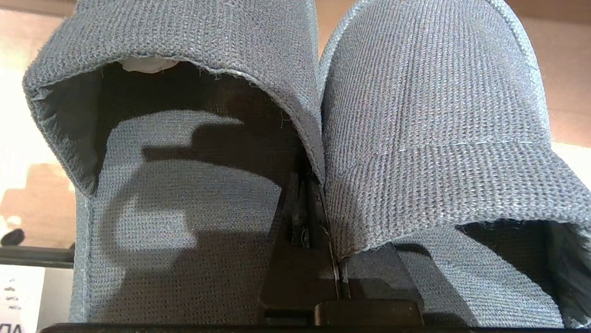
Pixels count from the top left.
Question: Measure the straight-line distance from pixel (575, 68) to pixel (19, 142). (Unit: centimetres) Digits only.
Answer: 112.8

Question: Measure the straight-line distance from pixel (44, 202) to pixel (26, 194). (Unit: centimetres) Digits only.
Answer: 3.8

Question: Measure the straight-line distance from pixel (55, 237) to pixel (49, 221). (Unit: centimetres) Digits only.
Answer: 3.4

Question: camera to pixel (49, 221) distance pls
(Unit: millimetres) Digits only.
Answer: 570

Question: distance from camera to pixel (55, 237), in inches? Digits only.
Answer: 22.3

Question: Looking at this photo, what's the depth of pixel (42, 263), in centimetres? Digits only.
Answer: 33.3

